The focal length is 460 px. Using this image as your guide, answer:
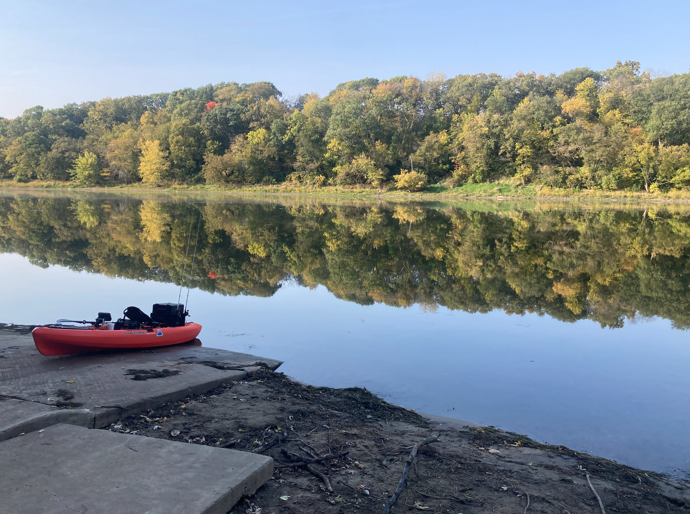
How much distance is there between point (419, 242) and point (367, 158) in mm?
37786

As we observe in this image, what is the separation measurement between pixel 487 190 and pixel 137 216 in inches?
1479

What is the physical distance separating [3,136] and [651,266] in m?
94.0

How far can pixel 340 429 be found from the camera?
15.4 ft

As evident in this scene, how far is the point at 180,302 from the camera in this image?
10565 millimetres

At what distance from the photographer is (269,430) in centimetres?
451

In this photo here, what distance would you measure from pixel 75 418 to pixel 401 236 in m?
18.3

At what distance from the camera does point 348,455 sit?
4.06 m

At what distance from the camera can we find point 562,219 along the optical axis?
93.6 feet

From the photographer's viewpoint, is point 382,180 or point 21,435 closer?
point 21,435

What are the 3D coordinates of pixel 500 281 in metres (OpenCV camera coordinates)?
(4.37, 0.70, 12.86)

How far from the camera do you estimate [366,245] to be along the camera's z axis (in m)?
18.8

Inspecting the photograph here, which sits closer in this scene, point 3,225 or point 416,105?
point 3,225

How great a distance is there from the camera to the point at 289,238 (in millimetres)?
20330

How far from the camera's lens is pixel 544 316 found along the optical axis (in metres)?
9.86

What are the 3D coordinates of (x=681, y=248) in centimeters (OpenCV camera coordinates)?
(1279, -33, 1743)

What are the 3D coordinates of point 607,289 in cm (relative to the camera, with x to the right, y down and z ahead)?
(682, 85, 1188)

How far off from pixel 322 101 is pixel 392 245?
54.2m

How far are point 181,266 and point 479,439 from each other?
12221mm

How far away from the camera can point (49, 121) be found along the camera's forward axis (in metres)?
76.5

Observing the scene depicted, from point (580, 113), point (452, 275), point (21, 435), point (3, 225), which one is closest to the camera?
point (21, 435)

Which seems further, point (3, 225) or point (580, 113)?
point (580, 113)

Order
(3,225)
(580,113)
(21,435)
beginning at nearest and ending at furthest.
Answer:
1. (21,435)
2. (3,225)
3. (580,113)
